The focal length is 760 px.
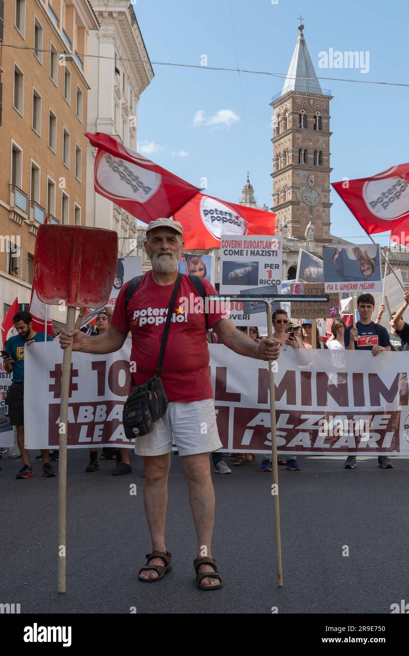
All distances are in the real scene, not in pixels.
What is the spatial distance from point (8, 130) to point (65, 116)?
8629mm

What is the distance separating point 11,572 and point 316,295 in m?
2.42

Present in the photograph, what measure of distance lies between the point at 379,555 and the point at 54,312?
26584 millimetres

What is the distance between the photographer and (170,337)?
14.5 ft

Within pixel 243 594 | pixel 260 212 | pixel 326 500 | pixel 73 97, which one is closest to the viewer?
pixel 243 594

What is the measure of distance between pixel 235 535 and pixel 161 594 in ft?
4.94

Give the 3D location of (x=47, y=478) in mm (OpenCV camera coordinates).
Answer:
(-1759, 1685, 8523)

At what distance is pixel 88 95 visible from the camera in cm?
4447

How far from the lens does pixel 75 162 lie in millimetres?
35594

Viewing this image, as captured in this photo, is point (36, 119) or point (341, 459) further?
point (36, 119)

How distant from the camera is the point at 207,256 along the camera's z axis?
593 inches

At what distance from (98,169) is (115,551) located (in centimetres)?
673

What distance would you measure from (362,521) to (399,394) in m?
3.42

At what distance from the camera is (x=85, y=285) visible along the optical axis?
4.46 meters

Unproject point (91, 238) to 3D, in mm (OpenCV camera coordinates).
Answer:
(-658, -523, 4441)

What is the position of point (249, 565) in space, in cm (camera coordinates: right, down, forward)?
(27, 144, 460)

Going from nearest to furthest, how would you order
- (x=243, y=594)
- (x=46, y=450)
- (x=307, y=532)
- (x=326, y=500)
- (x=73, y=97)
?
(x=243, y=594)
(x=307, y=532)
(x=326, y=500)
(x=46, y=450)
(x=73, y=97)

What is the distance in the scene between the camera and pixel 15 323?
9.23 m

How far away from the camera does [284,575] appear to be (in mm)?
4355

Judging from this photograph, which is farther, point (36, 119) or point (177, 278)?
point (36, 119)

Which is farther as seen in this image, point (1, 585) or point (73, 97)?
point (73, 97)

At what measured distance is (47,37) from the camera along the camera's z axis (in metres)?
29.2

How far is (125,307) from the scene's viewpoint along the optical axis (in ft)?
15.4
